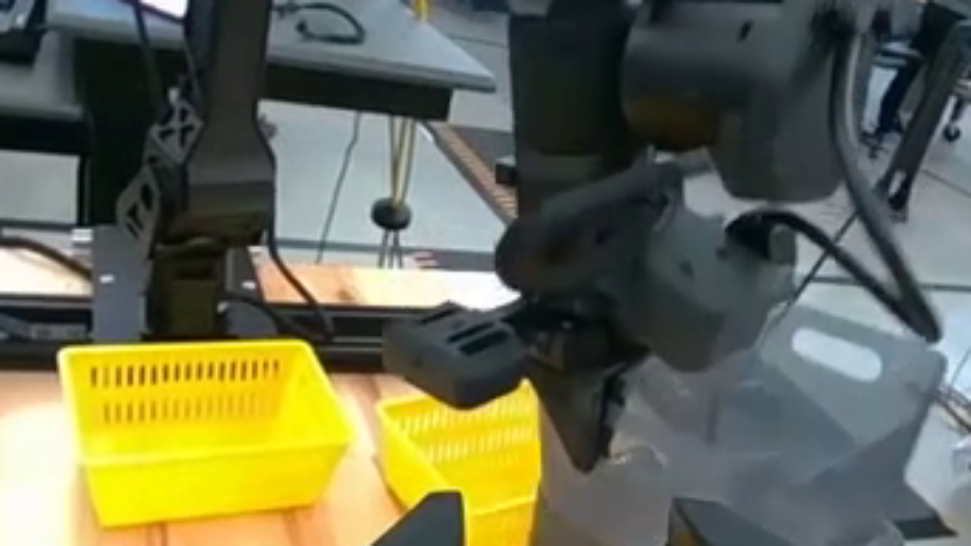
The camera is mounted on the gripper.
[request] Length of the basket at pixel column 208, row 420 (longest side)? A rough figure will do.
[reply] 163 mm
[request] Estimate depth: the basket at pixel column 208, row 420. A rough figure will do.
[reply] 594 mm
